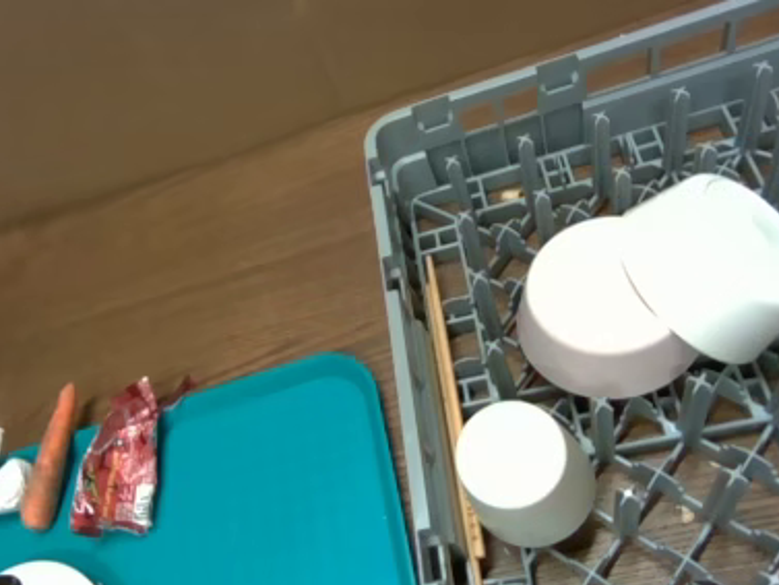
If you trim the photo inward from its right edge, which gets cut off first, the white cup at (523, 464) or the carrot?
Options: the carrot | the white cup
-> the white cup
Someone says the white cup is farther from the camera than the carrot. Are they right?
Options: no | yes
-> no
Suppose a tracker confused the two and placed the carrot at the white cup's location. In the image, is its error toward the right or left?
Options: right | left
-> right
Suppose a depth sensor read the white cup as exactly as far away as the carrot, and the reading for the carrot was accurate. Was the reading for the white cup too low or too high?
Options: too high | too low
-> too high
